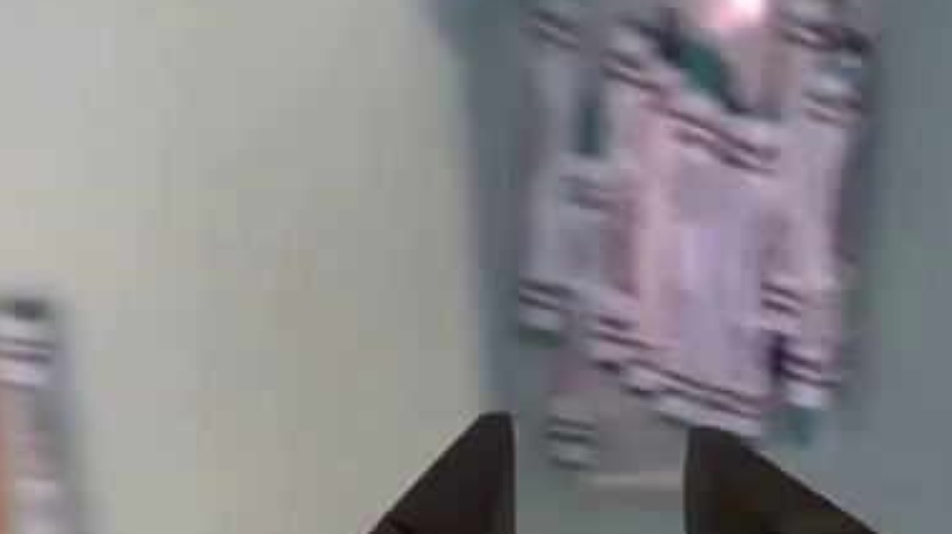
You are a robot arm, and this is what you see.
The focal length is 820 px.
Q1. from the fingertips, is the pale teal plastic bin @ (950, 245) under 300 millimeters away
A1. yes

